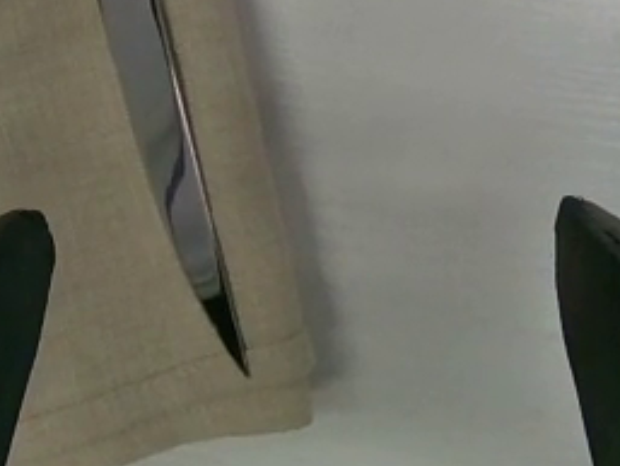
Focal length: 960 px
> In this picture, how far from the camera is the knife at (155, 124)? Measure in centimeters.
Around 23.1 cm.
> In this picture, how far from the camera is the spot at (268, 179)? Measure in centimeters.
Around 23.4 cm.
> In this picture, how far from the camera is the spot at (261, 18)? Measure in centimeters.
Around 23.7 cm.
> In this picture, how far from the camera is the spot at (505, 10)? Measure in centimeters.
Around 22.9 cm.
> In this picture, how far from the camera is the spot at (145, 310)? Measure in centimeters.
Around 24.1 cm.
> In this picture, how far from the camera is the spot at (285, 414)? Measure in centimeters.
Around 24.6 cm.
